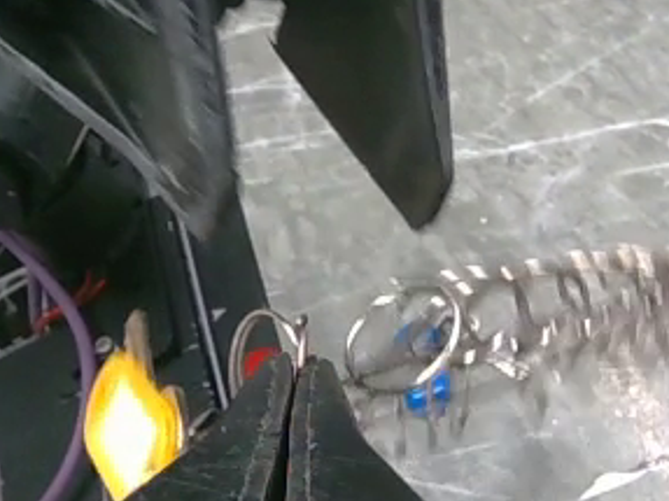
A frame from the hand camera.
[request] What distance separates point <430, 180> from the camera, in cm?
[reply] I'd estimate 18.1 cm.
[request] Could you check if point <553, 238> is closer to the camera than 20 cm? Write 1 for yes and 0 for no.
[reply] 0
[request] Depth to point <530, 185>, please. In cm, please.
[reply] About 46.5 cm from the camera.
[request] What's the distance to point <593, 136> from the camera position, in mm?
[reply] It's roughly 469 mm from the lens.
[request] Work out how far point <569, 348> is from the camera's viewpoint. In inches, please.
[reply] I'd estimate 16.0 in.
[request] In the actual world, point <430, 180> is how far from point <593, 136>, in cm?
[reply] They're about 31.3 cm apart.
